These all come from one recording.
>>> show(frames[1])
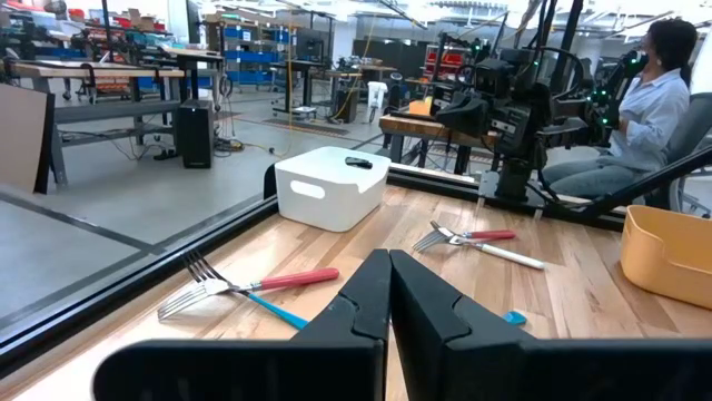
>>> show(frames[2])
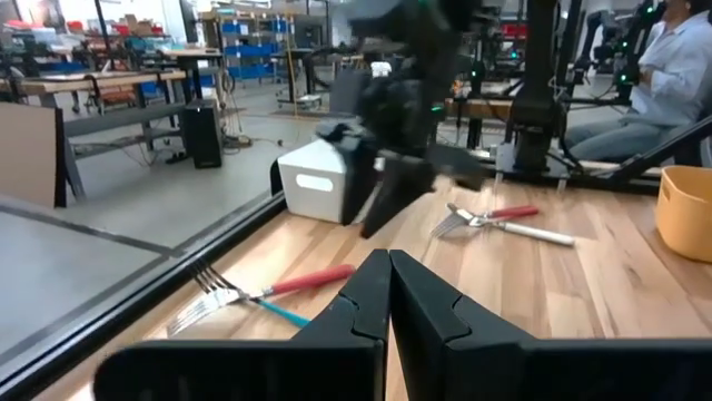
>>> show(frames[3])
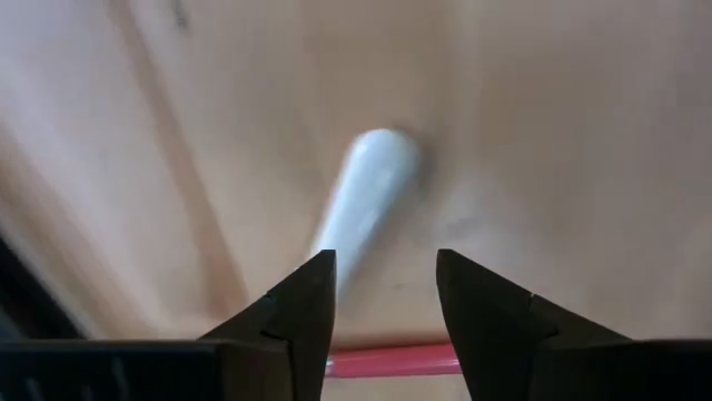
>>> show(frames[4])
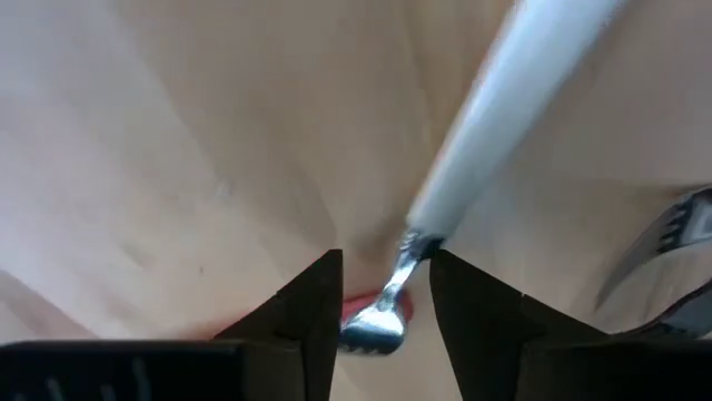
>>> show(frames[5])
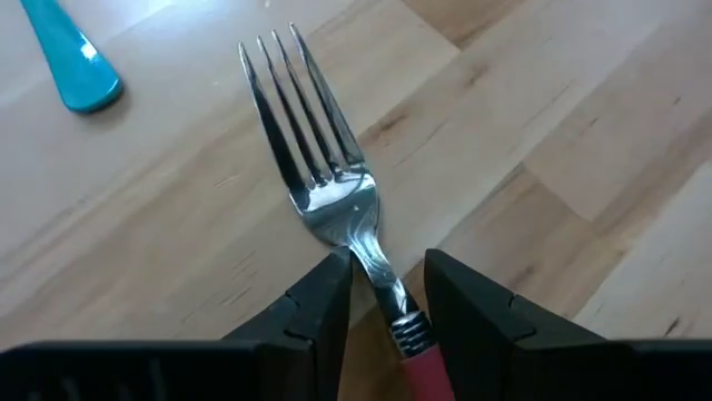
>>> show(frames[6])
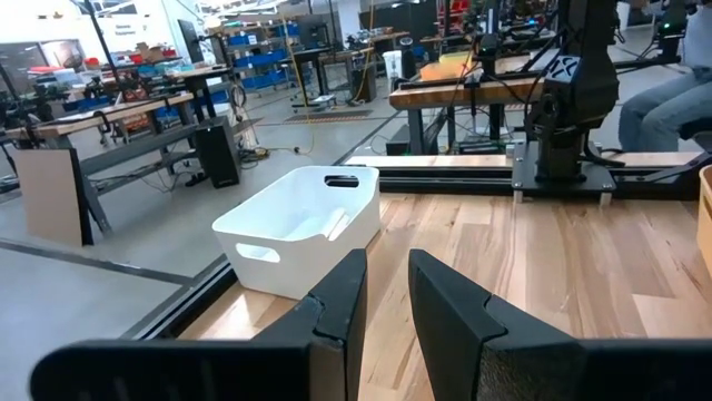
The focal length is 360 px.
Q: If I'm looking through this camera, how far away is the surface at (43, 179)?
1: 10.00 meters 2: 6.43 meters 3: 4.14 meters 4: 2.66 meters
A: 4: 2.66 meters
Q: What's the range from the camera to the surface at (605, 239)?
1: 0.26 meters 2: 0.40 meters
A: 2: 0.40 meters
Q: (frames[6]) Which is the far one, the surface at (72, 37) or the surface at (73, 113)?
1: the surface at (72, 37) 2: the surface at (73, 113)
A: 1: the surface at (72, 37)
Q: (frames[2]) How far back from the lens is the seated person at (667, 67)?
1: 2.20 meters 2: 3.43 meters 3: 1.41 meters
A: 3: 1.41 meters
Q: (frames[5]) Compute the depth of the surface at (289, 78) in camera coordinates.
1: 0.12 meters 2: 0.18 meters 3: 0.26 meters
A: 1: 0.12 meters
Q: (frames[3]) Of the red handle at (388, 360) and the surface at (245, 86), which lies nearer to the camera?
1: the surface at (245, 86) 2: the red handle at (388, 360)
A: 1: the surface at (245, 86)
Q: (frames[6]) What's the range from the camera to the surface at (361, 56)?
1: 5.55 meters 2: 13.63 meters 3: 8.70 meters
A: 1: 5.55 meters
